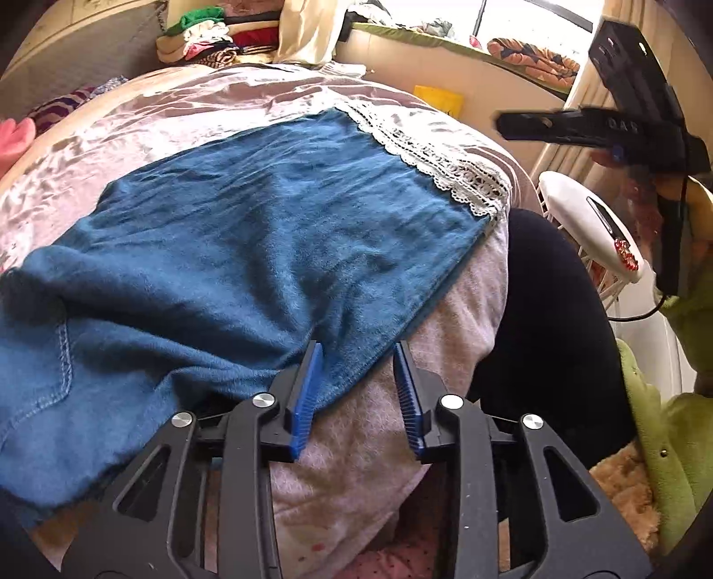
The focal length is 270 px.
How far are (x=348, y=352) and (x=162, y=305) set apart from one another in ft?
0.28

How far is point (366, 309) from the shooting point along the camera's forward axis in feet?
0.40

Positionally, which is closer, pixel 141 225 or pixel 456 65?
pixel 141 225

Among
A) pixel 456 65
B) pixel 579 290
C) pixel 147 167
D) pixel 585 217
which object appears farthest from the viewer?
pixel 456 65

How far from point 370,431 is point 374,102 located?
43.9cm

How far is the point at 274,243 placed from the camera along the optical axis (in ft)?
0.44

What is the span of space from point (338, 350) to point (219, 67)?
1687 millimetres

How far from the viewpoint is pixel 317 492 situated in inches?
3.73

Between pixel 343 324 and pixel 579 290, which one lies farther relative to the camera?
pixel 579 290

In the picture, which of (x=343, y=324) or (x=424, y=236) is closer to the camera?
(x=343, y=324)

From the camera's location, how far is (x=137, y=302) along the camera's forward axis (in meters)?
0.10

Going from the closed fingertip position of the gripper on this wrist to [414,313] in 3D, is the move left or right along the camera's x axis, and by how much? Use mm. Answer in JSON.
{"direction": "right", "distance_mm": 28}

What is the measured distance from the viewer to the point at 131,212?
0.12 meters

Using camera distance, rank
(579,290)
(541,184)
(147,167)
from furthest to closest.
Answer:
(541,184) → (579,290) → (147,167)

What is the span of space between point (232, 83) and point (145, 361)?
459mm

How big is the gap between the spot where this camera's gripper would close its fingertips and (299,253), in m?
0.06

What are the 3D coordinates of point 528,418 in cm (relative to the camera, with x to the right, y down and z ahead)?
(5.3, 4.1, 6.4)

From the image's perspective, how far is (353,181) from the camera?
17.6 centimetres

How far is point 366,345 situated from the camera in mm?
113

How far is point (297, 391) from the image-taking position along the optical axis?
82 millimetres

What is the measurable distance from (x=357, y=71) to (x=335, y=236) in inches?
60.13

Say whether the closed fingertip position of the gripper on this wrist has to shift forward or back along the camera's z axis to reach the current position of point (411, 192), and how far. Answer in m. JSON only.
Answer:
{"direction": "forward", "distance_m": 0.049}

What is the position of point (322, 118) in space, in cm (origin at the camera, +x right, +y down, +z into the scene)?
(-3.2, -16.2, 23.2)

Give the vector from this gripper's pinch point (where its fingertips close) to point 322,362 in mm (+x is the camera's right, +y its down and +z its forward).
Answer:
(-13, -4, -24)

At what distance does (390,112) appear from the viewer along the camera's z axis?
0.34m

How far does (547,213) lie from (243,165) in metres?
0.58

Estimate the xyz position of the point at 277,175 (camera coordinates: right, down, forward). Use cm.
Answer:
(-5.1, -7.0, 16.3)
